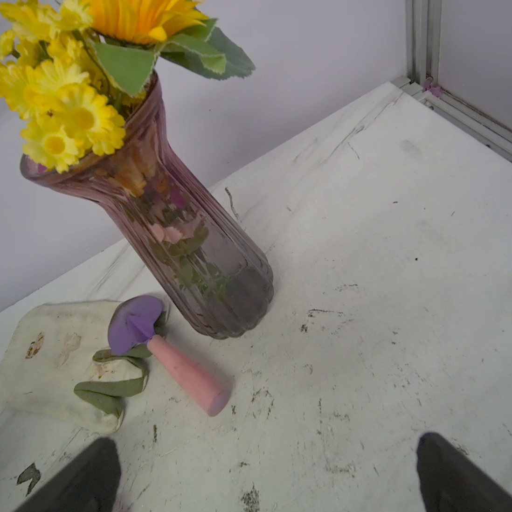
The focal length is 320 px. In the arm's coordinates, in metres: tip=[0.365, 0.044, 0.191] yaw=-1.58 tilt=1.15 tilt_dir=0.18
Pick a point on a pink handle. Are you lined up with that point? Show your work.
Pink handle: pixel (160, 344)
Going straight down, the gripper lands at: (357, 492)
Gap right in the picture ≈ -0.168 m
Gap up in the picture ≈ 0.121 m
Picture right, in the arm's axes = (cos(yaw), sin(yaw)) = (cos(-1.58), sin(-1.58)) = (-0.009, -1.000)
Picture up, in the arm's axes = (-sin(yaw), cos(yaw)) = (1.000, -0.009)
Move = gap right × picture right + gap up × picture up = -0.168 × (-0.009, -1.000) + 0.121 × (1.000, -0.009) = (0.123, 0.167) m
Target = tip + move = (0.365, 0.044) + (0.123, 0.167) = (0.488, 0.211) m
Distance to move = √(0.123² + 0.167²) = 0.207 m
Lined up (within 0.02 m)? 0.207 ≥ 0.02, so no
